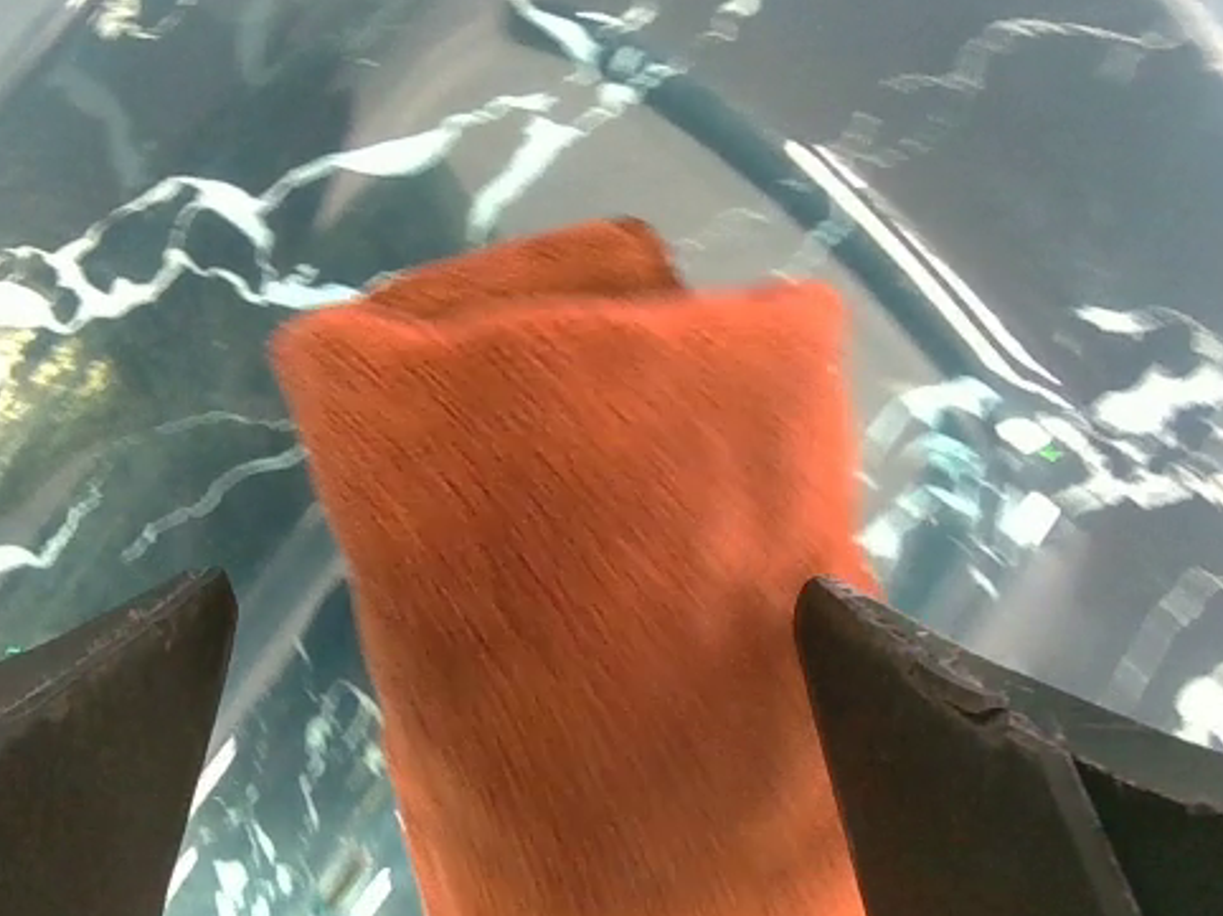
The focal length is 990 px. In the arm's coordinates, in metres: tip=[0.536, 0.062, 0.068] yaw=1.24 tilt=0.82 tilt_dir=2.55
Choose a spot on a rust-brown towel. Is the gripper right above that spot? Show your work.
Rust-brown towel: at (582, 465)
Spot straight below the gripper: (513, 609)
Offset right in the picture ≈ 0.007 m
Offset up in the picture ≈ 0.023 m
Picture right, in the arm's axes = (cos(yaw), sin(yaw)) = (cos(1.24), sin(1.24)) = (0.325, 0.946)
Picture up, in the arm's axes = (-sin(yaw), cos(yaw)) = (-0.946, 0.325)
Move = offset right × picture right + offset up × picture up = 0.007 × (0.325, 0.946) + 0.023 × (-0.946, 0.325) = (-0.019, 0.014) m
New position = tip + move = (0.536, 0.062) + (-0.019, 0.014) = (0.517, 0.076) m
Length of the move = √((-0.019)² + 0.014²) = 0.024 m
Lined up (within 0.02 m)? 0.024 ≥ 0.02, so no
